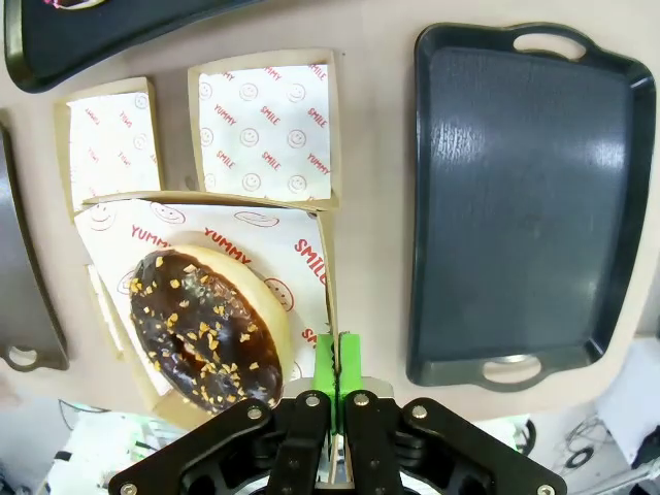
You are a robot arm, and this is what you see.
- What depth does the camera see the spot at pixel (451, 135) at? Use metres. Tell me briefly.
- Somewhere near 0.330 metres.
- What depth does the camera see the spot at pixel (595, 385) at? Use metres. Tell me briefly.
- Somewhere near 0.465 metres.
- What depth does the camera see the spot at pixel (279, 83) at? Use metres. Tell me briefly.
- Somewhere near 0.320 metres.
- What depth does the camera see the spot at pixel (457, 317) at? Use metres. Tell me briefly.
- Somewhere near 0.408 metres.
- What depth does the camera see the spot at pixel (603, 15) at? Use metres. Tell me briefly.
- Somewhere near 0.265 metres.
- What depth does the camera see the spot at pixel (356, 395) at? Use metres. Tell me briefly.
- Somewhere near 0.105 metres.
